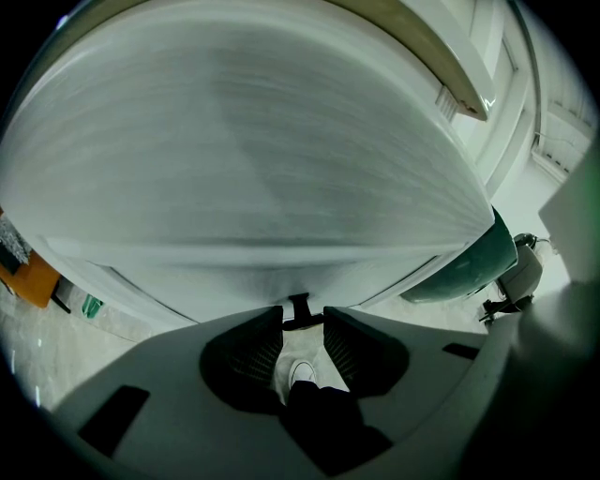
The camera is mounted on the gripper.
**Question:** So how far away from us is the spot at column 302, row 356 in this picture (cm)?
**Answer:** 44.4

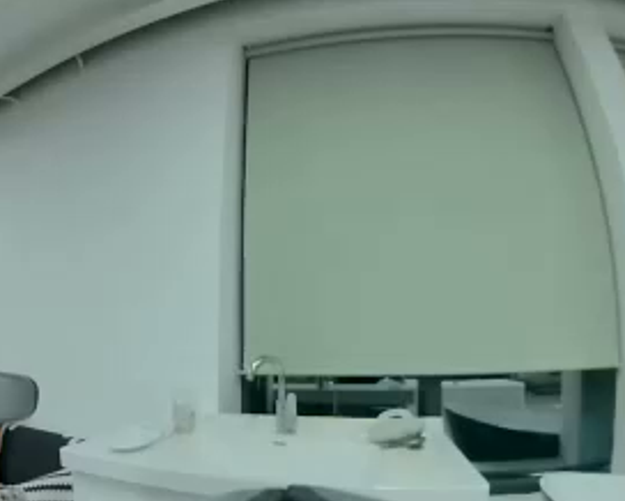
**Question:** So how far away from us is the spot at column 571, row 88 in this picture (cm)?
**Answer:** 140.5

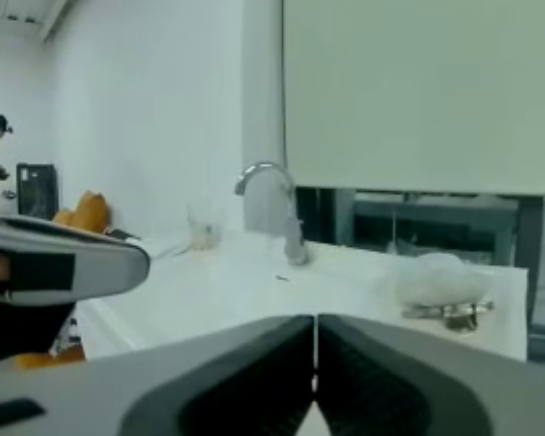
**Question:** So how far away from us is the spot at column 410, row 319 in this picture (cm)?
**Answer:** 49.2

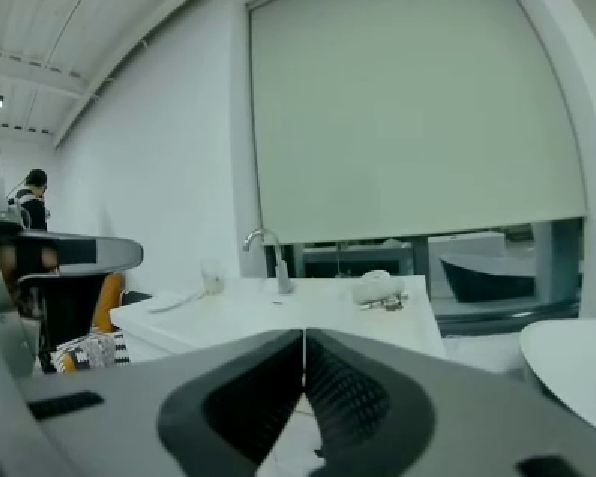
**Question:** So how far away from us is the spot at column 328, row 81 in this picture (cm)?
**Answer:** 92.9

